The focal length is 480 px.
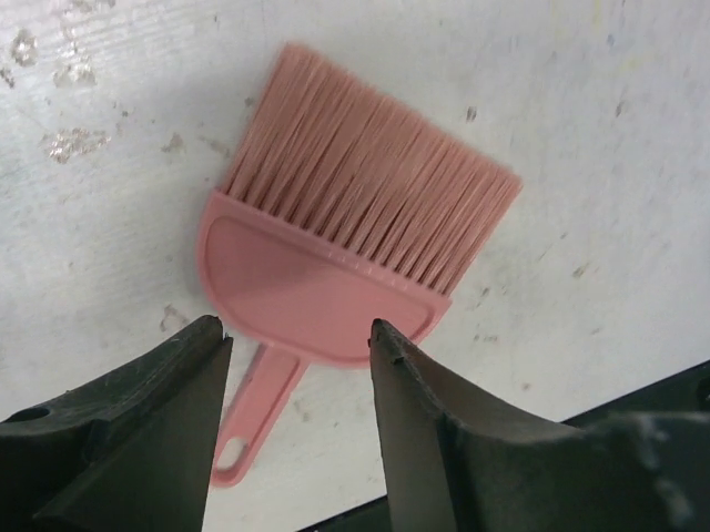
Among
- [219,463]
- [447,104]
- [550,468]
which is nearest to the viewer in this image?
[550,468]

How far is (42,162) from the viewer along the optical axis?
16.2cm

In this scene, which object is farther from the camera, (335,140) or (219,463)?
(219,463)

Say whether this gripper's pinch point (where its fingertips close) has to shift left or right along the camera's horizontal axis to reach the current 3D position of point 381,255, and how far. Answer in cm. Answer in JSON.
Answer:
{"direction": "right", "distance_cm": 3.0}

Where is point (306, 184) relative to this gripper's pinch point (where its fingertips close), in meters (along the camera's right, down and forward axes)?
(-0.002, -0.052, 0.050)

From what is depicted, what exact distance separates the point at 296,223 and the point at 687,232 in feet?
0.719

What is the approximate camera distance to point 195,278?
0.195 metres

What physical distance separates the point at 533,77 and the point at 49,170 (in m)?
0.199

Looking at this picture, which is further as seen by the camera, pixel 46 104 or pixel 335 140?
pixel 335 140

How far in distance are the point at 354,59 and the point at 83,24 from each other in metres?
0.096

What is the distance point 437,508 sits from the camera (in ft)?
0.231

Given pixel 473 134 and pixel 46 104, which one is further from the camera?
pixel 473 134

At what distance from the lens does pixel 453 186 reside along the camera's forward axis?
8.65 inches

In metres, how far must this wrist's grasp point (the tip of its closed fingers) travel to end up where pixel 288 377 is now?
0.087

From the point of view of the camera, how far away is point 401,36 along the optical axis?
0.190m

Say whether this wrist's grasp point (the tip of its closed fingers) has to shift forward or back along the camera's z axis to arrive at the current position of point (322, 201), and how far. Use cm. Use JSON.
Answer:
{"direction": "forward", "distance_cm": 5.3}

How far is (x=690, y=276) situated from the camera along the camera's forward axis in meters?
0.290

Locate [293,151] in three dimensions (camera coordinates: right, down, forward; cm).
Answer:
(-2.5, -4.5, 18.9)

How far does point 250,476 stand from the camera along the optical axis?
0.240 metres

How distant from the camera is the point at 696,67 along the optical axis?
24.0 cm

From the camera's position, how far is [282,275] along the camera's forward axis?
0.682 ft

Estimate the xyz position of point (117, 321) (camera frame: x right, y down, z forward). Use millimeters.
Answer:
(-99, 23, 191)

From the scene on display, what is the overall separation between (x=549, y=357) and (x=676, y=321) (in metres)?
0.087

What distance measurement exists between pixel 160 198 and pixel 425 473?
0.481 ft

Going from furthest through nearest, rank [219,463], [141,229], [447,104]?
[219,463] > [447,104] > [141,229]

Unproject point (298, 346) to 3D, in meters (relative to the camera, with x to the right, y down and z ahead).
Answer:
(-0.026, 0.037, 0.223)

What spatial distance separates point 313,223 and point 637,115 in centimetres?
16.4
